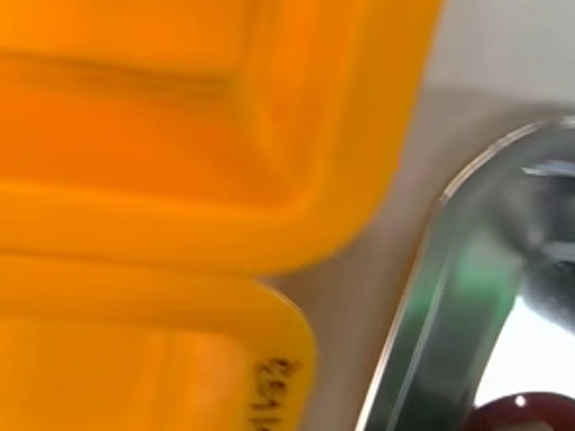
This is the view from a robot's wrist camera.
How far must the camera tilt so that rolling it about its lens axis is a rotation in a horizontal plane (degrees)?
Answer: Approximately 32 deg
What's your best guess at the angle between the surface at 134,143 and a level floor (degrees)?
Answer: Approximately 88 deg
